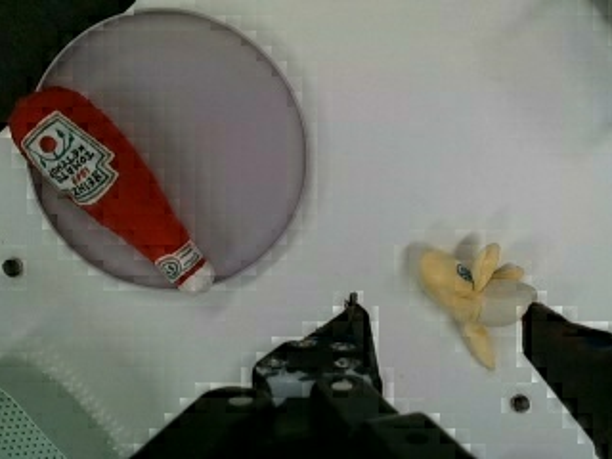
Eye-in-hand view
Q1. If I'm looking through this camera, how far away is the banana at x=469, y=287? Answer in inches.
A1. About 20.4 inches.

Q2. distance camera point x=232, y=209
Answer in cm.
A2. Around 52.4 centimetres.

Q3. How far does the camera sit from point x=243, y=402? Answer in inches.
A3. Approximately 4.1 inches.

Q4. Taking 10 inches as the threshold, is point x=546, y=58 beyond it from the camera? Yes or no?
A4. yes

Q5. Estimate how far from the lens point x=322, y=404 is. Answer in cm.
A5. I'd say 10.4 centimetres.

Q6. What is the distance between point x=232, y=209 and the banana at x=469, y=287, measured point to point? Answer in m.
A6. 0.221 metres or so.

